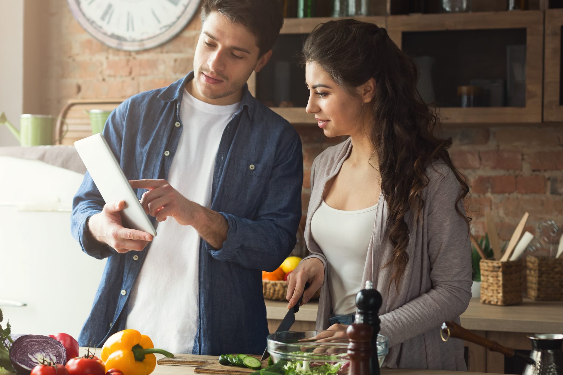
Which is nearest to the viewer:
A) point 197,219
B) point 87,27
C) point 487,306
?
point 197,219

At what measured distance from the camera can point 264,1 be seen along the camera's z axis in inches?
72.9

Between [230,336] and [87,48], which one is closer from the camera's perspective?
[230,336]

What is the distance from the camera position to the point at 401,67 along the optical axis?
1857 mm

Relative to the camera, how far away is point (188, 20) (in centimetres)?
336

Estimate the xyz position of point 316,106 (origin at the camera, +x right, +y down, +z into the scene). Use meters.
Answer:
(0.09, -0.21, 1.84)

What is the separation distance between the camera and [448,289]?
163 centimetres

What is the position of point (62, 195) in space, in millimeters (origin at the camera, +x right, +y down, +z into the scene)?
(-854, 31, 2739)

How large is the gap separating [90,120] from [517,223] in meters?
1.90

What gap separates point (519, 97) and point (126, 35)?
6.00ft

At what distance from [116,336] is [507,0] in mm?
2231

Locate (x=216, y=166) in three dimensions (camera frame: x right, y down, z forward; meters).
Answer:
(-0.17, -0.06, 1.89)

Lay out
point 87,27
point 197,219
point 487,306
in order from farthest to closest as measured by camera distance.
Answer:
point 87,27, point 487,306, point 197,219

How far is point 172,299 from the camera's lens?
1821mm

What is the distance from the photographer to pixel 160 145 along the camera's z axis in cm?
191

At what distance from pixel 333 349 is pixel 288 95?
178 cm

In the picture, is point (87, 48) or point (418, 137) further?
point (87, 48)

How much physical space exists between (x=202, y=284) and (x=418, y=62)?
1.51 m

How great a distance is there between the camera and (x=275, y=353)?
53.9 inches

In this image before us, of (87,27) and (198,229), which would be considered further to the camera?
(87,27)

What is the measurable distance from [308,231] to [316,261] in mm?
139

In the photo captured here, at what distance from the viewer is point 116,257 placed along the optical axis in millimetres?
1833

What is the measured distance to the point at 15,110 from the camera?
340cm
